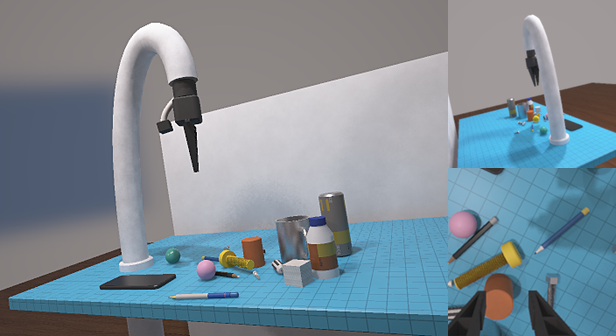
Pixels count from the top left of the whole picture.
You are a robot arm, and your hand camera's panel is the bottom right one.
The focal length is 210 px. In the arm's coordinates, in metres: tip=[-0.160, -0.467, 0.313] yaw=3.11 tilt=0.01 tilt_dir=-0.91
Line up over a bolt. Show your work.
Bolt: at (490, 265)
Going straight down, the gripper lands at: (508, 225)
Offset right in the image ≈ -0.024 m
Offset up in the image ≈ -0.055 m
Image right, in the arm's axes = (cos(yaw), sin(yaw)) = (cos(3.11), sin(3.11)) = (-1.000, 0.032)
Image up, in the arm's axes = (-sin(yaw), cos(yaw)) = (-0.032, -1.000)
Move = offset right × image right + offset up × image up = -0.024 × (-1.000, 0.032) + (-0.055) × (-0.032, -1.000) = (0.026, 0.054) m
Goal = tip + move = (-0.160, -0.467) + (0.026, 0.054) = (-0.134, -0.413) m
Length of the move = √(0.026² + 0.054²) = 0.060 m
Already lined up (within 0.02 m)? 0.060 ≥ 0.02, so no
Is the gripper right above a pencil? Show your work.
Pencil: at (473, 239)
Going straight down, the gripper lands at: (508, 225)
Offset right in the image ≈ -0.051 m
Offset up in the image ≈ -0.020 m
Image right, in the arm's axes = (cos(yaw), sin(yaw)) = (cos(3.11), sin(3.11)) = (-1.000, 0.032)
Image up, in the arm's axes = (-sin(yaw), cos(yaw)) = (-0.032, -1.000)
Move = offset right × image right + offset up × image up = -0.051 × (-1.000, 0.032) + (-0.020) × (-0.032, -1.000) = (0.052, 0.018) m
Goal = tip + move = (-0.160, -0.467) + (0.052, 0.018) = (-0.108, -0.449) m
Length of the move = √(0.052² + 0.018²) = 0.055 m
Lined up (within 0.02 m)? 0.055 ≥ 0.02, so no
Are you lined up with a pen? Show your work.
Pen: at (563, 229)
Going straight down, the gripper lands at: (508, 225)
Offset right in the image ≈ 0.084 m
Offset up in the image ≈ -0.003 m
Image right, in the arm's axes = (cos(yaw), sin(yaw)) = (cos(3.11), sin(3.11)) = (-1.000, 0.032)
Image up, in the arm's axes = (-sin(yaw), cos(yaw)) = (-0.032, -1.000)
Move = offset right × image right + offset up × image up = 0.084 × (-1.000, 0.032) + (-0.003) × (-0.032, -1.000) = (-0.084, 0.006) m
Goal = tip + move = (-0.160, -0.467) + (-0.084, 0.006) = (-0.244, -0.461) m
Length of the move = √((-0.084)² + 0.006²) = 0.084 m
Lined up (within 0.02 m)? 0.084 ≥ 0.02, so no
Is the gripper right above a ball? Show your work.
Ball: at (463, 224)
Going straight down, the gripper lands at: (508, 225)
Offset right in the image ≈ -0.060 m
Offset up in the image ≈ 0.008 m
Image right, in the arm's axes = (cos(yaw), sin(yaw)) = (cos(3.11), sin(3.11)) = (-1.000, 0.032)
Image up, in the arm's axes = (-sin(yaw), cos(yaw)) = (-0.032, -1.000)
Move = offset right × image right + offset up × image up = -0.060 × (-1.000, 0.032) + 0.008 × (-0.032, -1.000) = (0.060, -0.010) m
Goal = tip + move = (-0.160, -0.467) + (0.060, -0.010) = (-0.100, -0.477) m
Length of the move = √(0.060² + (-0.010)²) = 0.061 m
Lined up (within 0.02 m)? 0.061 ≥ 0.02, so no
